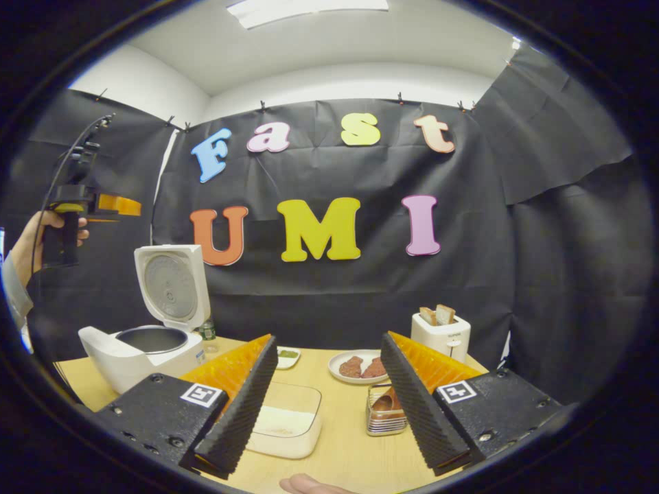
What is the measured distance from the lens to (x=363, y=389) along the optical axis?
1.444 feet

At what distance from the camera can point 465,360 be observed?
44.3cm

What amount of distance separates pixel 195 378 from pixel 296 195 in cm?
96.7

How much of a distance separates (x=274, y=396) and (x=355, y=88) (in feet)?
6.233

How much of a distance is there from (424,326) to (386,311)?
0.409m

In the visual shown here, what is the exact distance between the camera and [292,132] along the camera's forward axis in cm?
102.2

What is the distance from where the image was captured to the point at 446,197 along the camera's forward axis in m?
0.924

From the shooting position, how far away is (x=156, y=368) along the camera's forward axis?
25.0cm

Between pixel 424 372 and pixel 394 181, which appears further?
pixel 394 181

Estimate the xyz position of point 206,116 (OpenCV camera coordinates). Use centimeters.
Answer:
(-116.1, -143.5, 152.3)

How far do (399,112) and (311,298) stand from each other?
1247mm

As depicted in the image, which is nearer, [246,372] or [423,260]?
[246,372]

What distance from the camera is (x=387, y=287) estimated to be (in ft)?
3.053

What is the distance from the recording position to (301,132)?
1.016m

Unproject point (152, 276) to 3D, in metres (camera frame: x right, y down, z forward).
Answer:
(-0.475, 0.086, 0.446)

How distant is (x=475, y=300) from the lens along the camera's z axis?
2.751ft

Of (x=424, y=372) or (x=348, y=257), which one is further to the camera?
(x=348, y=257)

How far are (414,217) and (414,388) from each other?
0.948 meters

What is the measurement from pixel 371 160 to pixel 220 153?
2.671 ft

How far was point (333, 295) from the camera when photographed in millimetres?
950

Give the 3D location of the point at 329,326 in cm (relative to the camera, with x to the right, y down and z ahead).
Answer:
(0.0, 40.8, 93.4)
